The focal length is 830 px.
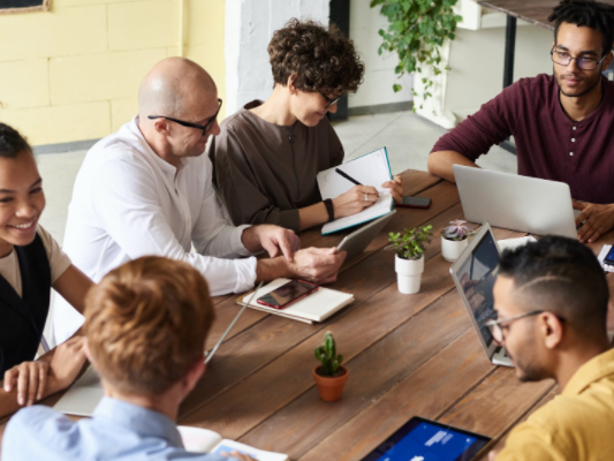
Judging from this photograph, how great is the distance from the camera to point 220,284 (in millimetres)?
2156

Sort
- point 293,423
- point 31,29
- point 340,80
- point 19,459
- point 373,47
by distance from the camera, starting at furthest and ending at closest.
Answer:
1. point 373,47
2. point 31,29
3. point 340,80
4. point 293,423
5. point 19,459

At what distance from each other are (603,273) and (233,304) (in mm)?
964

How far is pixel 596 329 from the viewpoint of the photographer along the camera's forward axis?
1444 mm

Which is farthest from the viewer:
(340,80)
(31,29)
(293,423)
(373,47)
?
(373,47)

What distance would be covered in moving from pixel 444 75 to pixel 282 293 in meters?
3.89

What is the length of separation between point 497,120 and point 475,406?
1.60m

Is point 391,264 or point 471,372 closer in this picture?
point 471,372

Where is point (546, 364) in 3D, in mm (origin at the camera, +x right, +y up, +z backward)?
(418, -234, -1456)

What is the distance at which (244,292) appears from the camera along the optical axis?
7.17 feet

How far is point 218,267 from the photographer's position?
2164 mm

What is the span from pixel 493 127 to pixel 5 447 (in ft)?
7.42

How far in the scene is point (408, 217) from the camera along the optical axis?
270cm

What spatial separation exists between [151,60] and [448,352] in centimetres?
378

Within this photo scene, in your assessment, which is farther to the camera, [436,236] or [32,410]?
[436,236]

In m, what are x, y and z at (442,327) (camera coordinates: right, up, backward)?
(0.33, -0.23, -2.01)

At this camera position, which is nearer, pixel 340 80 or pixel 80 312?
pixel 80 312

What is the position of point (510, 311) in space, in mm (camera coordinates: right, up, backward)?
(358, -143, -1466)

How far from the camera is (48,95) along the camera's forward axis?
198 inches

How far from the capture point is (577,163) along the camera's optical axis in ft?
9.71

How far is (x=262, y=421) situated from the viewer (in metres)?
1.65

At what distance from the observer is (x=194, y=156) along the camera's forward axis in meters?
2.38

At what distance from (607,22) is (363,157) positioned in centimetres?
92
